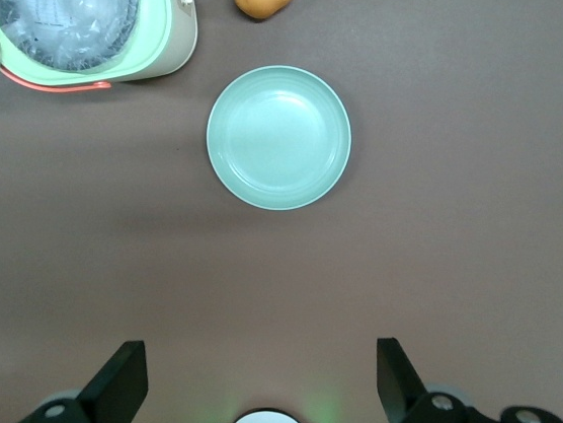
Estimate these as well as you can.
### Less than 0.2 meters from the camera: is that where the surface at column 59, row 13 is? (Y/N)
N

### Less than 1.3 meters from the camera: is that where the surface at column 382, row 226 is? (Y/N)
Y

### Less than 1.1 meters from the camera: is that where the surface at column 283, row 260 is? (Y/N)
Y

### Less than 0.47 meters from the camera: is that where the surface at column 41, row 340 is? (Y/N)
N

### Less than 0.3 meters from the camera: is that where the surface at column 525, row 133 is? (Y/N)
N

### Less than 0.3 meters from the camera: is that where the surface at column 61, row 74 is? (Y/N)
N

